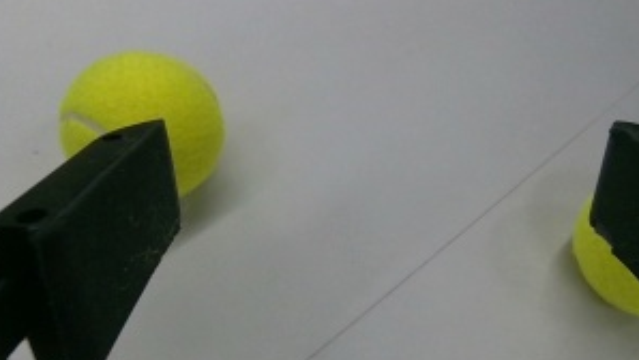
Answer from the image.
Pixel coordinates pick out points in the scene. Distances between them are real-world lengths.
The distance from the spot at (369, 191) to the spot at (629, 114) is 19.1 cm.
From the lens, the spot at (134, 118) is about 18.0 cm away.
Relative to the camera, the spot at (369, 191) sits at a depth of 24.0 cm.
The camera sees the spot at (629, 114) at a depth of 29.0 cm.
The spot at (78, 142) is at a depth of 18.4 cm.
